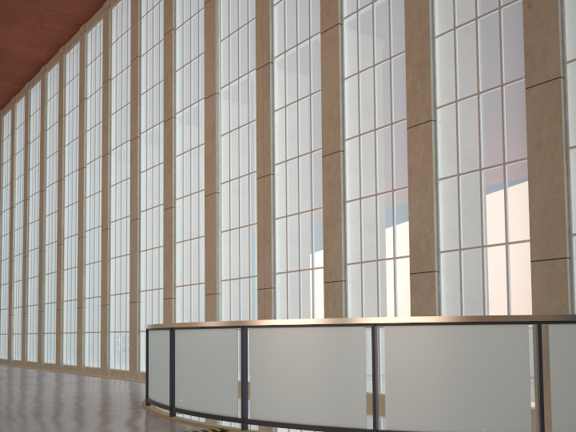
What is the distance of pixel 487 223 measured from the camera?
15200 mm

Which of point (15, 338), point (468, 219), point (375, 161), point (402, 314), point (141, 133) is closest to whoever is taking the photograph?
point (468, 219)

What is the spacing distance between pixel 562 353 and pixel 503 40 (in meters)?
8.37

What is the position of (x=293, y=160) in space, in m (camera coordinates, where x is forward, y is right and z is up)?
(21.25, 0.17, 1.64)

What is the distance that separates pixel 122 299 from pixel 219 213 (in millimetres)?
8867

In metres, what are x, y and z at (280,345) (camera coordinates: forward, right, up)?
(10.65, -0.11, -1.97)

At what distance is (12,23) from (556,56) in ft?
99.9

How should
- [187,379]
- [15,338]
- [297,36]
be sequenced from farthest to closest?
[15,338] → [297,36] → [187,379]

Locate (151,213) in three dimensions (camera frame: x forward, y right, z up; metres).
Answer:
(29.12, -5.60, 0.09)

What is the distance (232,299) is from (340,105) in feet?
25.1

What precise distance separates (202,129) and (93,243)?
36.9 ft

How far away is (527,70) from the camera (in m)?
14.6

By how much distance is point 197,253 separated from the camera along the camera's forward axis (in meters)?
25.6

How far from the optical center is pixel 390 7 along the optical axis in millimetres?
18376

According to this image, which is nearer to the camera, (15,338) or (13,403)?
(13,403)

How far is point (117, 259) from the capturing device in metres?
31.7

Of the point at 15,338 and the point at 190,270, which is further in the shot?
the point at 15,338

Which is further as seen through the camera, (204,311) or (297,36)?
(204,311)

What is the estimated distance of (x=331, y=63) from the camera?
65.4 ft

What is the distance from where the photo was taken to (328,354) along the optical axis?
33.2ft

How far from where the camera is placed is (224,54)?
25164 mm

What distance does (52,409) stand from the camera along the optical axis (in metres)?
14.6

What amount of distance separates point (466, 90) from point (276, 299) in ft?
28.2
